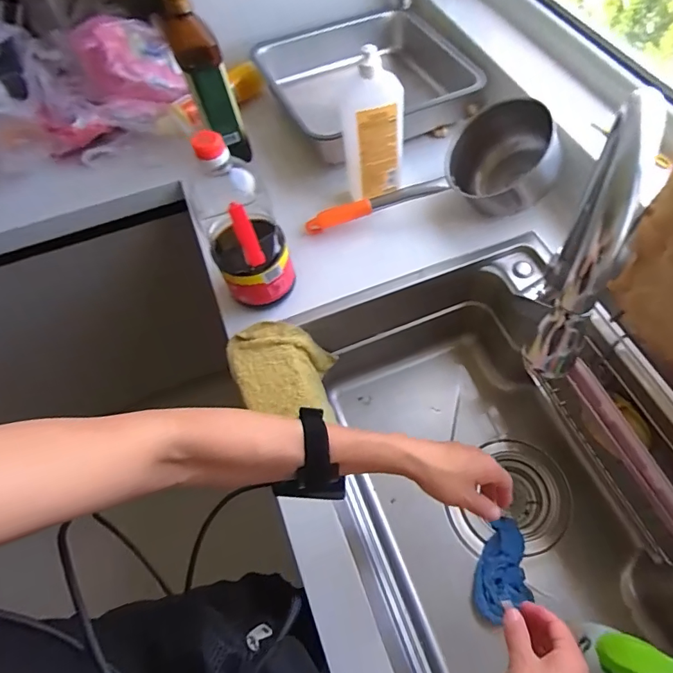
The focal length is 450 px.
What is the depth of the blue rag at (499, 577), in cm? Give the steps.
Endpoints: (506, 516), (494, 625)
True size ~ 16.7 cm
Apparent size = sqrt((506 - 494)**2 + (625 - 516)**2) = 110 px
Distance = focal length * true size / apparent size = 450 * 16.7 / 110 = 68.3 cm
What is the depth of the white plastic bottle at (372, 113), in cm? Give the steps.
Endpoints: (372, 44), (372, 198)
True size ~ 23.9 cm
Apparent size = 198 - 44 = 154 px
Distance = focal length * true size / apparent size = 450 * 23.9 / 154 = 69.8 cm
